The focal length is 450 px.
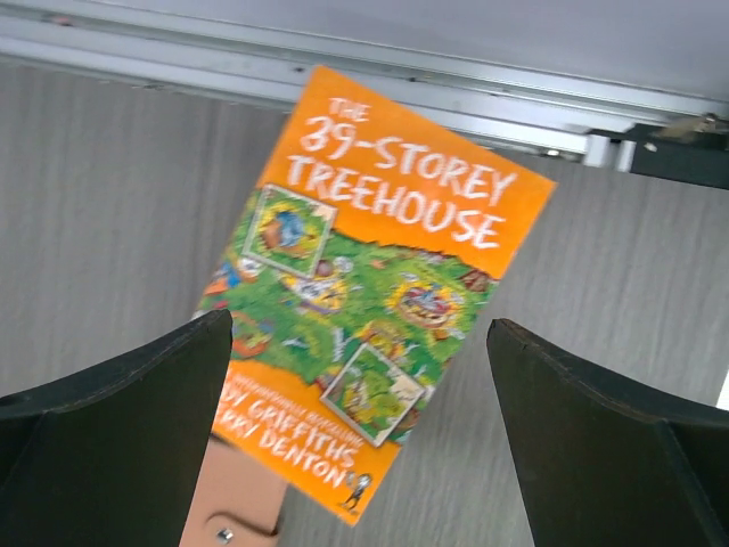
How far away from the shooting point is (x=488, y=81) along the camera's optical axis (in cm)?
23.9

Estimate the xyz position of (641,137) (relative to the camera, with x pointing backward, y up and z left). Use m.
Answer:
(-0.232, 0.071, -0.145)

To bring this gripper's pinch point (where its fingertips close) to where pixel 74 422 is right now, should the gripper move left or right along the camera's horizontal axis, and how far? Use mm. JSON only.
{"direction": "left", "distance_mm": 44}

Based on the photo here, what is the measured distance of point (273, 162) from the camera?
0.226 metres

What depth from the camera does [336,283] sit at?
0.225m

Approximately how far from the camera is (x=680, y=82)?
0.226 metres

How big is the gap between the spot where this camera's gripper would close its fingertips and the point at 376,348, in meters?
0.077

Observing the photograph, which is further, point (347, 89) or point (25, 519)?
point (347, 89)

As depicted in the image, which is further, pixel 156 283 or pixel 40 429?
pixel 156 283

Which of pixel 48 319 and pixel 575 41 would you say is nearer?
pixel 575 41

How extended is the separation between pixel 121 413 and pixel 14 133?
10.67 inches

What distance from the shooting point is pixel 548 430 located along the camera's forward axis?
102 mm

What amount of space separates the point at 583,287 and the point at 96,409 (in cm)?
22.9

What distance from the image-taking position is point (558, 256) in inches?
9.31

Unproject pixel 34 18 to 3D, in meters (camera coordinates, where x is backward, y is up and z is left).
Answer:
(-0.254, 0.146, 0.191)

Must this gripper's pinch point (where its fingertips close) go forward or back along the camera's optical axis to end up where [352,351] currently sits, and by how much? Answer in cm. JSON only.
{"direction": "forward", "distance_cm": 7.6}

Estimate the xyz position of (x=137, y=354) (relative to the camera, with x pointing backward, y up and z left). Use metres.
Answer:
(-0.103, -0.019, 0.053)

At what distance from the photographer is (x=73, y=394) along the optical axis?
0.259 feet

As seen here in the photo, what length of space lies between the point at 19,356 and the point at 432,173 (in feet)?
0.916

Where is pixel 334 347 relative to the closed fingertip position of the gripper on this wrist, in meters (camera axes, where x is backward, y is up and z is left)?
(-0.077, -0.020, 0.013)

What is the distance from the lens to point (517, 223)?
20.6 cm

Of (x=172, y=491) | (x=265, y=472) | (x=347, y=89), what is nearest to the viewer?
(x=172, y=491)

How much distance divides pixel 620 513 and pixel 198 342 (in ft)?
0.337

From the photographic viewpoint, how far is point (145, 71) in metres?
0.253

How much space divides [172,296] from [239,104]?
118mm

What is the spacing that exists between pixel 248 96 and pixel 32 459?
8.98 inches

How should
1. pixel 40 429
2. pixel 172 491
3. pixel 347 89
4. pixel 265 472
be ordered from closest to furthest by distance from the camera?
pixel 40 429, pixel 172 491, pixel 347 89, pixel 265 472
